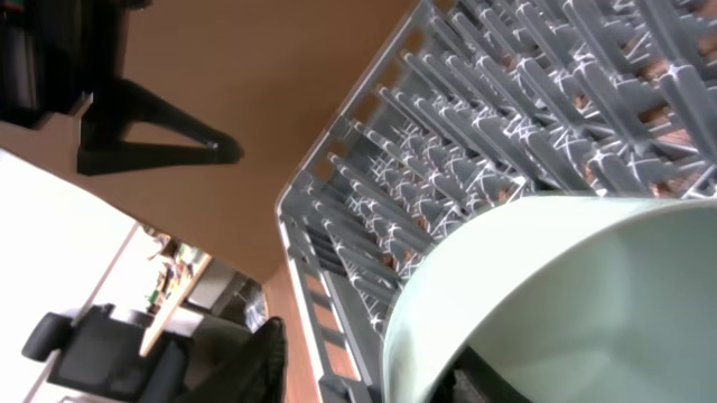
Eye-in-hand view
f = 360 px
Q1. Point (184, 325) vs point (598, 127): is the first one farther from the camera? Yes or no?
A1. yes

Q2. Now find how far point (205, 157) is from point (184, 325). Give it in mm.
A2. approximately 2361 millimeters

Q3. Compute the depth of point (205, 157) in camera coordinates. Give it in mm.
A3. approximately 199 millimeters

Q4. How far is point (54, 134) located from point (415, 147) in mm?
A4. approximately 486 millimeters

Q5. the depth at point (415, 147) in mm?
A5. approximately 463 millimeters

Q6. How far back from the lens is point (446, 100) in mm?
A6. approximately 462 millimeters

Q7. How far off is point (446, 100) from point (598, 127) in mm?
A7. approximately 207 millimeters

